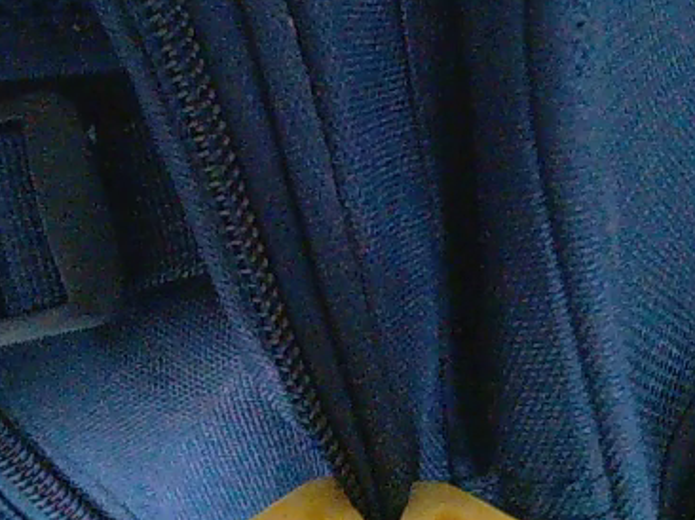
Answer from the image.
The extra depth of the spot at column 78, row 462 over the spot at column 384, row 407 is four centimetres.
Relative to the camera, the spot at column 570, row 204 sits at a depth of nine centimetres.
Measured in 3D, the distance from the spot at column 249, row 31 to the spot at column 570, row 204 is four centimetres.
